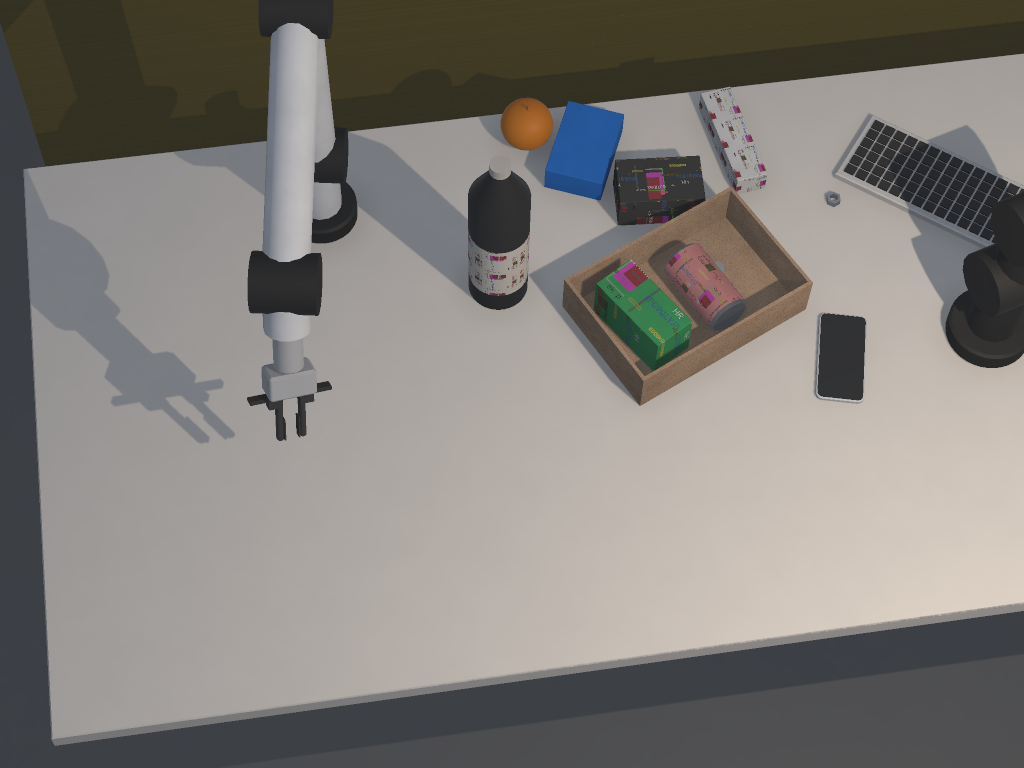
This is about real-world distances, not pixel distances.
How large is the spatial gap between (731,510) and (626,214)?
495 mm

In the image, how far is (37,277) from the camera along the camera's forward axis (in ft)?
10.15

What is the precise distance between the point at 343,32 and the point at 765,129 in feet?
2.28

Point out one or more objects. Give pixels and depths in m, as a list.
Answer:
- phone [841,358]: 3.037 m
- can [705,287]: 3.024 m

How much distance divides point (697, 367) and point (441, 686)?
60.2 cm

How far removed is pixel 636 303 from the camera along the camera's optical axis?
299.3 cm

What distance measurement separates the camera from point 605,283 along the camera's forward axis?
9.869 ft

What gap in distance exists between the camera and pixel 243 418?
2984mm

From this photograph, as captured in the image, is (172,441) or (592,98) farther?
(592,98)

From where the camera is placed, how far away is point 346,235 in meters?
3.14

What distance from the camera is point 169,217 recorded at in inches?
123.90

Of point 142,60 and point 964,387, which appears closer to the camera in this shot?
point 964,387

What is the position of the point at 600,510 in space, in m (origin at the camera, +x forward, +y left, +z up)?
(2.922, -0.124, -0.177)

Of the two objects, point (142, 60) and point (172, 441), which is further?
point (142, 60)

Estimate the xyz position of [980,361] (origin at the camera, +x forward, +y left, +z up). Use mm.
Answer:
(3027, -680, 33)

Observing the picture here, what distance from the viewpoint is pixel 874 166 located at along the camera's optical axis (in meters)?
3.19

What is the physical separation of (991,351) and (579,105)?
726mm

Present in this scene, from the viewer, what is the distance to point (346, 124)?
3.57 metres
